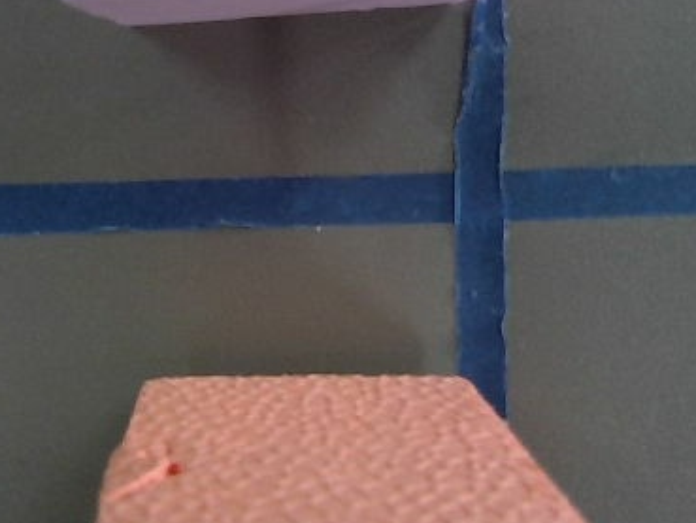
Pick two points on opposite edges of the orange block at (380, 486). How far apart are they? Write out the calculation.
Real size ≈ 5.7 cm
Edges: (104, 486), (555, 486)
Size in pixels = 555 - 104 = 451 px
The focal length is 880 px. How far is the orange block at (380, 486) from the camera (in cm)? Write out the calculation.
Distance = focal length · real size / size in pixels = 880 · 5.7 / 451 = 11.1 cm
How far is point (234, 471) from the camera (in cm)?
11.6
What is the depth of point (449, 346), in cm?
17.0
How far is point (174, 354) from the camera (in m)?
0.17
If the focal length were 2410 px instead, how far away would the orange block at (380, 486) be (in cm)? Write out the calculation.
Distance = focal length · real size / size in pixels = 2410 · 5.7 / 451 = 30.5 cm
